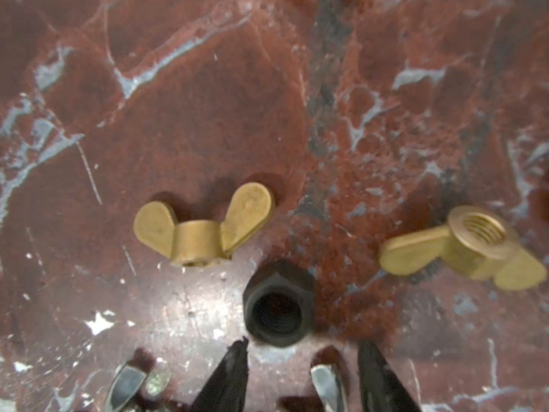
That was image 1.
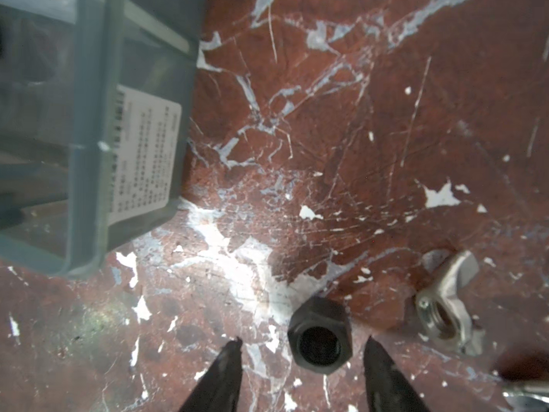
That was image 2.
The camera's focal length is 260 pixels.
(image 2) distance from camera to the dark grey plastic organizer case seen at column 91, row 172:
6.7 centimeters.
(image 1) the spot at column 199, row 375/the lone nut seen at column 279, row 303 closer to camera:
The lone nut seen at column 279, row 303.
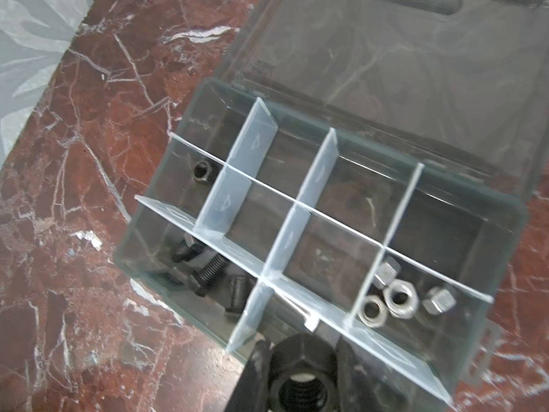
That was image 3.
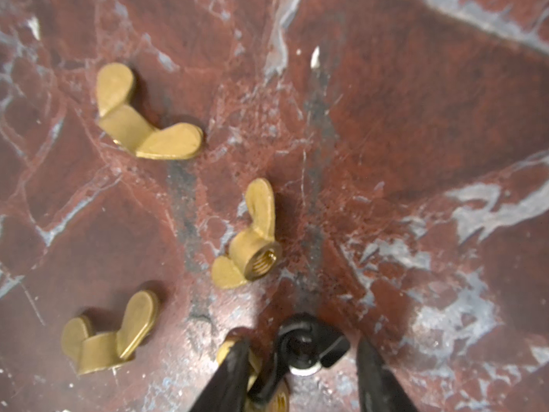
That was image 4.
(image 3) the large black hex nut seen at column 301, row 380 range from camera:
9.1 centimeters.
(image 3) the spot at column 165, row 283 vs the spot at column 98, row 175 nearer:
The spot at column 165, row 283.
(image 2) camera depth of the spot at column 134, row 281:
13.3 centimeters.
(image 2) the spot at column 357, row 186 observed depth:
9.8 centimeters.
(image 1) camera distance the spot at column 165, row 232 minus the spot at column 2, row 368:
-4.3 centimeters.
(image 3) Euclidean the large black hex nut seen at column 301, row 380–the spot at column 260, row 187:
20.7 centimeters.
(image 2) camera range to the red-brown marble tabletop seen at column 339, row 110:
9.4 centimeters.
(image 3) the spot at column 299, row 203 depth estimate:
20.7 centimeters.
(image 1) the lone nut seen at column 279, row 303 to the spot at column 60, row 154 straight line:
9.4 centimeters.
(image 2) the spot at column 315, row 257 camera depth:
10.8 centimeters.
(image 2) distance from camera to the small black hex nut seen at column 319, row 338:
10.7 centimeters.
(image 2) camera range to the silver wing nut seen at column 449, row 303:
8.2 centimeters.
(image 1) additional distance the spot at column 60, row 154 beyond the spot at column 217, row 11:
2.2 centimeters.
